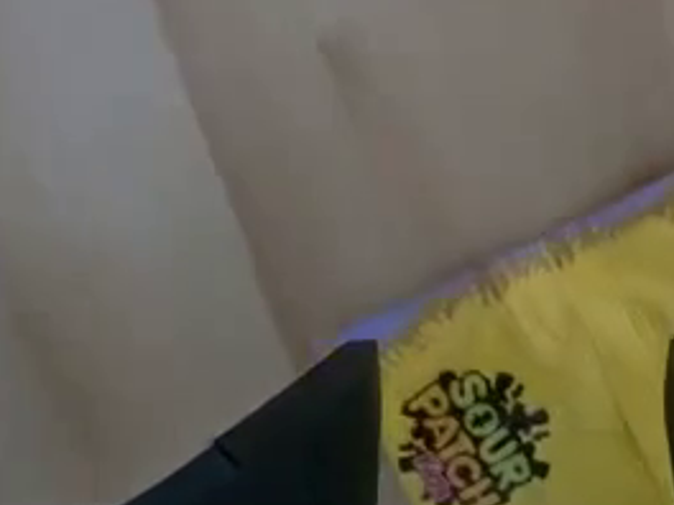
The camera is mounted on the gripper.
> Is point column 49, row 422 less than 50 mm from the camera?
No
> How far is point column 404, row 223 from where the picture was taken?
It's 134 mm away.
> Give the 3D distance separating point column 404, row 223 and point column 606, row 207.
It's about 34 mm.
> Calculate the distance from point column 494, row 325 to point column 52, row 337.
I get 68 mm.
